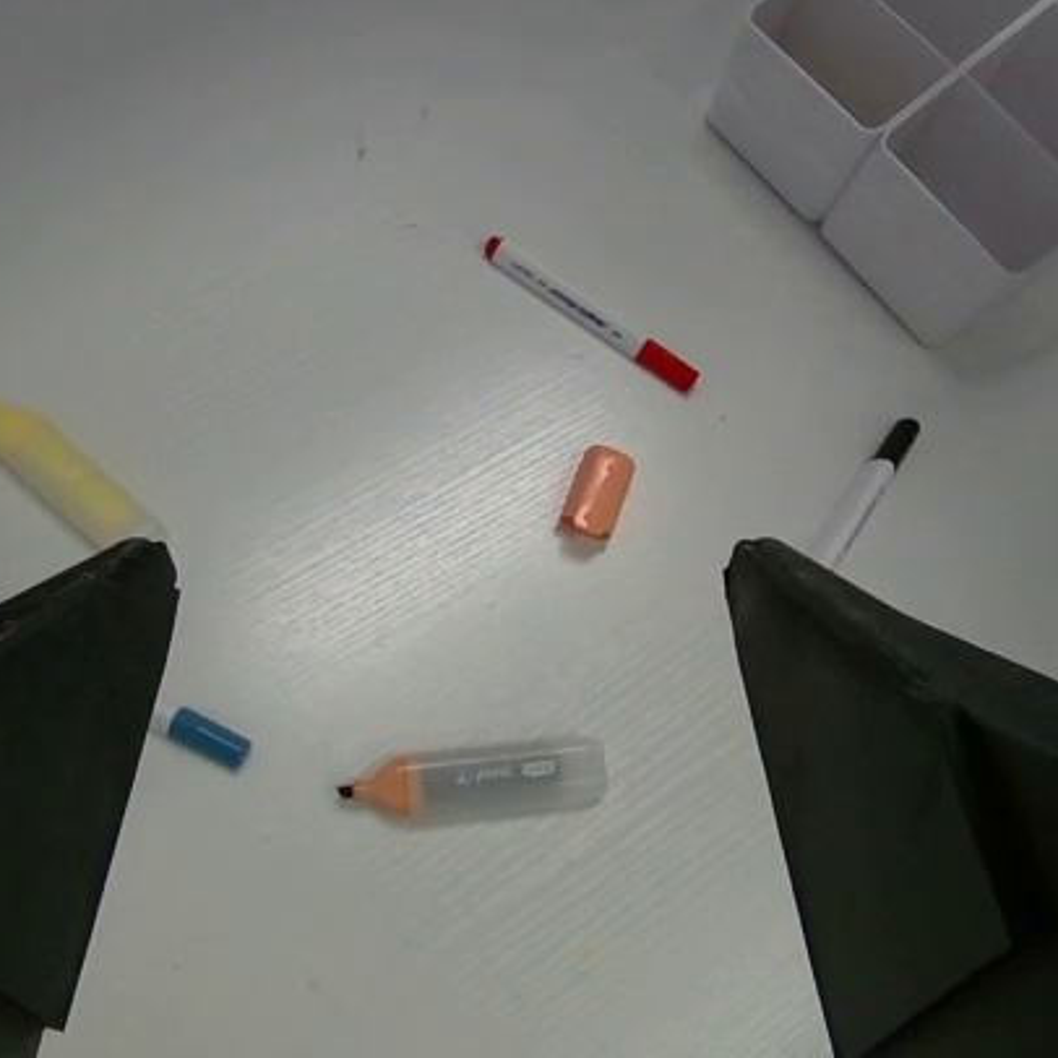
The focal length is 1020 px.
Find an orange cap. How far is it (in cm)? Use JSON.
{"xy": [598, 493], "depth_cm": 44.2}
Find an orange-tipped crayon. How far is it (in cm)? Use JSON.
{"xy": [475, 780], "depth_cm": 38.5}
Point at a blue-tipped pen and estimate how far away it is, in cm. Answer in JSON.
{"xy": [204, 733], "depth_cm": 38.0}
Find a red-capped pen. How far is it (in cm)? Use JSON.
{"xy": [590, 314], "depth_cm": 49.6}
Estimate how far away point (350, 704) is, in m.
0.400
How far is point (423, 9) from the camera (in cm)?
57.4
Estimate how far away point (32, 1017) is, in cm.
10.6
